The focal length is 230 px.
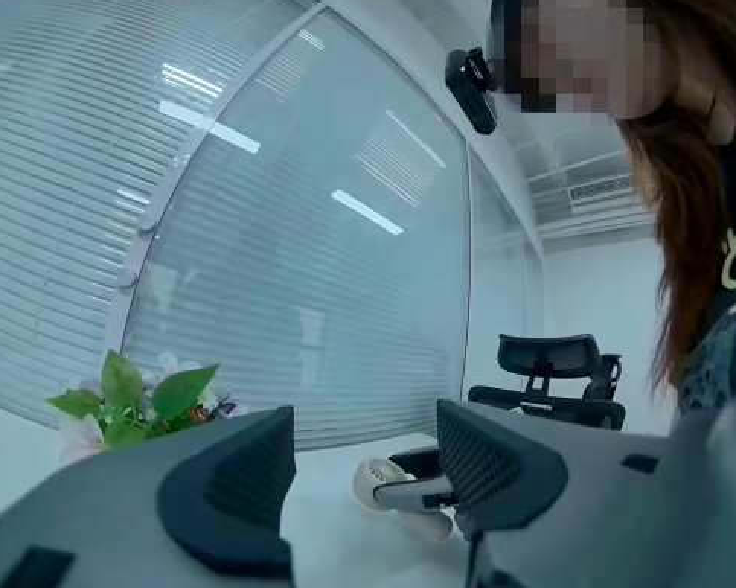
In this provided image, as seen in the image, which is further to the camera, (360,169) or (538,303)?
(538,303)

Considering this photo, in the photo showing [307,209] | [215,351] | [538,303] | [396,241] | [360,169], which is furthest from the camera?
[538,303]

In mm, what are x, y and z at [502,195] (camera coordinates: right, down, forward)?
(1054, -765, 1573)

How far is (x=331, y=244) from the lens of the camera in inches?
22.11

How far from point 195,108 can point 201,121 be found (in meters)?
0.040

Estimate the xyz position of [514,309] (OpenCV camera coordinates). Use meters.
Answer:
(1.029, 0.117, 1.468)

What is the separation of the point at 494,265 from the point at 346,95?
45.27 inches

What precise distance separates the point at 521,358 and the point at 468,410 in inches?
30.08

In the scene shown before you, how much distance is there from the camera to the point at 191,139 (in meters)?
0.336

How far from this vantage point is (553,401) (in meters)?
0.512

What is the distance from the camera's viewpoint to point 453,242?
949mm

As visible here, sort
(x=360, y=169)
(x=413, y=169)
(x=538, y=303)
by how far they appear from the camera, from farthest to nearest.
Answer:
(x=538, y=303) → (x=413, y=169) → (x=360, y=169)

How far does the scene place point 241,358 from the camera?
408mm

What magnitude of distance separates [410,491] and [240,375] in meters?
0.359

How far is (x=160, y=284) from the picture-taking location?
31.7cm

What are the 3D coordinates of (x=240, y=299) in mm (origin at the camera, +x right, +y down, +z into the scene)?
(-250, 12, 415)

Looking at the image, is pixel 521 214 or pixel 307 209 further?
pixel 521 214

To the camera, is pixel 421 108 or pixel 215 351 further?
pixel 421 108

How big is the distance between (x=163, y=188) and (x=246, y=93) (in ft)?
1.072

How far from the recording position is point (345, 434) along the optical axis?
0.544 m

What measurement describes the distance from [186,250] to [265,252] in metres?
0.156

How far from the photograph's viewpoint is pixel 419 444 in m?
0.604

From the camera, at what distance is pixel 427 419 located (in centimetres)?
75.7
